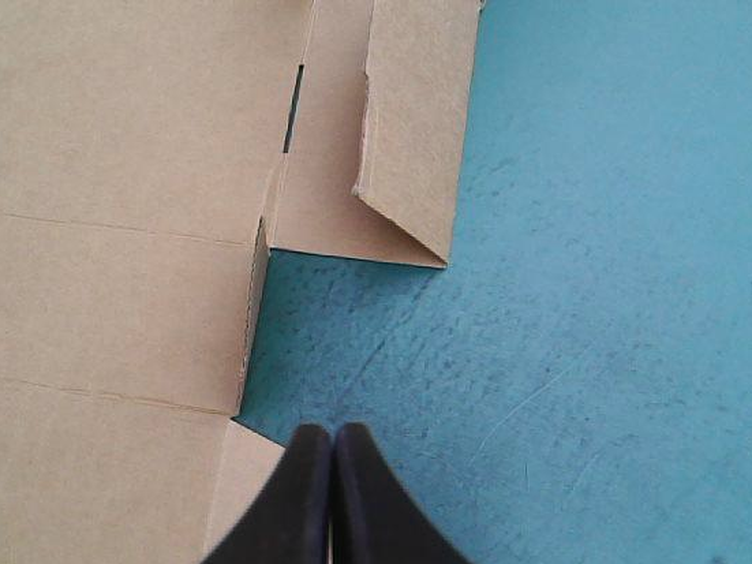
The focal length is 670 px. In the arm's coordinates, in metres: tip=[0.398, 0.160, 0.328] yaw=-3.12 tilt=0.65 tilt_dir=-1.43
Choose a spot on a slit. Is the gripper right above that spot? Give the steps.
Slit: at (292, 109)
Going straight down, the gripper lands at: (361, 488)
Gap right in the image ≈ -0.043 m
Gap up in the image ≈ 0.223 m
Image right, in the arm's axes = (cos(yaw), sin(yaw)) = (cos(-3.12), sin(-3.12)) = (-1.000, -0.022)
Image up, in the arm's axes = (-sin(yaw), cos(yaw)) = (0.022, -1.000)
Move = gap right × image right + gap up × image up = -0.043 × (-1.000, -0.022) + 0.223 × (0.022, -1.000) = (0.048, -0.222) m
New position = tip + move = (0.398, 0.160) + (0.048, -0.222) = (0.446, -0.062) m
Distance to move = √(0.048² + (-0.222)²) = 0.227 m
Lined up (within 0.02 m)? 0.227 ≥ 0.02, so no
